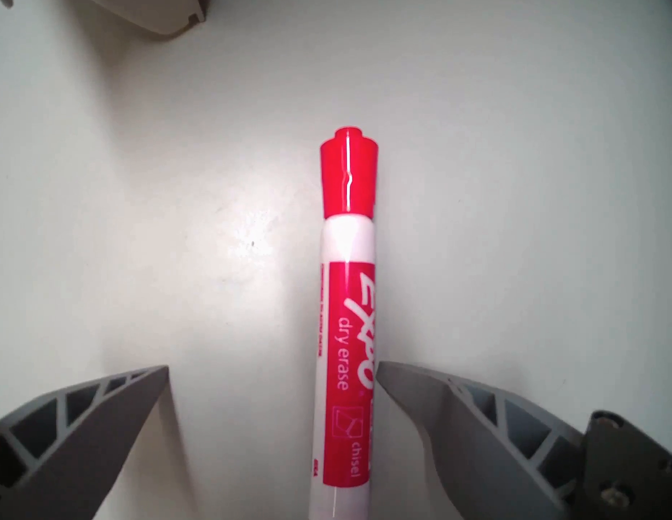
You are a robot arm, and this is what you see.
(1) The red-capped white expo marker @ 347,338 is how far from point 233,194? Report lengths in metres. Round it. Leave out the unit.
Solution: 0.06
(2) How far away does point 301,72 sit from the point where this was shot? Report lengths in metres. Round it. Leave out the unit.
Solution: 0.12
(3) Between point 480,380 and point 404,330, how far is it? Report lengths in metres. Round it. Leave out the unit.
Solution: 0.03
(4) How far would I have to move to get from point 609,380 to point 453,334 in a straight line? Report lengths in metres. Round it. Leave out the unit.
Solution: 0.06
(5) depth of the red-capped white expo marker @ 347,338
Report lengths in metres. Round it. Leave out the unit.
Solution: 0.10
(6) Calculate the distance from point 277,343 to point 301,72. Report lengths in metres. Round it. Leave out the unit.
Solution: 0.10
